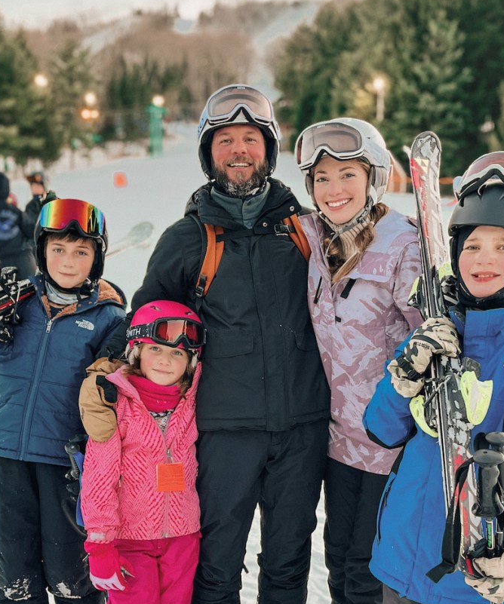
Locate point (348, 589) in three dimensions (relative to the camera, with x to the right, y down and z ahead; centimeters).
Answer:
(35, 103, 236)

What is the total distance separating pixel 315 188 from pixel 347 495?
1.13 meters

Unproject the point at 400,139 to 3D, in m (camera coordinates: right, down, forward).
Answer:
(5.49, -6.00, 24.22)

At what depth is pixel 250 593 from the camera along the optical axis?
10.7 feet

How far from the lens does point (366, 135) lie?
2.42 metres

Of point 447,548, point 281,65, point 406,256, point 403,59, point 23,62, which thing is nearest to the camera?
point 447,548

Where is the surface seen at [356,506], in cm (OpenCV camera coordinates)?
(38, 74, 238)

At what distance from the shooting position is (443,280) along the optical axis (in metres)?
2.02

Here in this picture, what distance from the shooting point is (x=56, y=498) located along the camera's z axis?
248 cm

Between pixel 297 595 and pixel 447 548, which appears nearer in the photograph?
pixel 447 548

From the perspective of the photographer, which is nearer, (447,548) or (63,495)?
(447,548)

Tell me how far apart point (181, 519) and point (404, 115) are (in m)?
23.5

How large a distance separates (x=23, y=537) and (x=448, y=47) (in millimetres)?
24412

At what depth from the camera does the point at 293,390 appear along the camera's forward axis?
7.76ft

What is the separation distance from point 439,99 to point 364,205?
2367 cm

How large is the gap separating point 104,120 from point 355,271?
53069mm

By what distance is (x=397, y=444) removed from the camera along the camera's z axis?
2.03m

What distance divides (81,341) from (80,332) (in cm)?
3

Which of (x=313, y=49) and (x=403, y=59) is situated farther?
(x=313, y=49)

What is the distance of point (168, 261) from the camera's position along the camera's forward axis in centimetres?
249

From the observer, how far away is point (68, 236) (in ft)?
8.38

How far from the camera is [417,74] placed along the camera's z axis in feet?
77.8

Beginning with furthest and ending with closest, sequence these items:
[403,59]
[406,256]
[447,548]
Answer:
[403,59] → [406,256] → [447,548]
